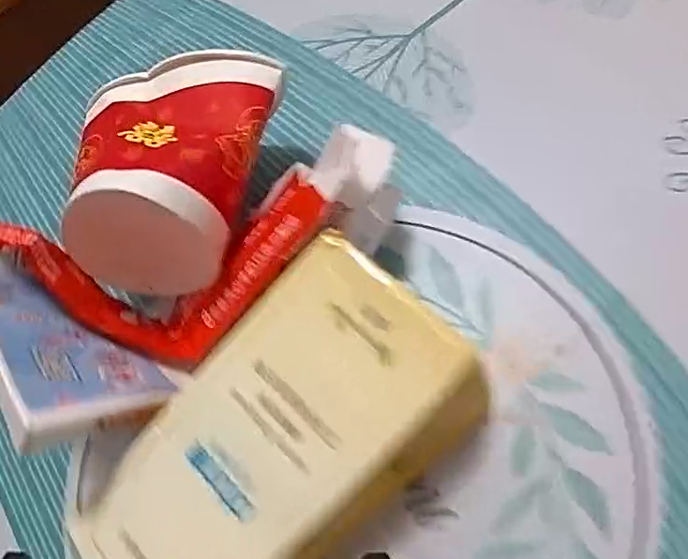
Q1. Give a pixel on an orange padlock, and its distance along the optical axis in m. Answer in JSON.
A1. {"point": null, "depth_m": null}

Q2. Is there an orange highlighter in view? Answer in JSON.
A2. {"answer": false}

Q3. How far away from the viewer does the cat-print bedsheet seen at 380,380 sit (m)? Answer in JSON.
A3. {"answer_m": null}

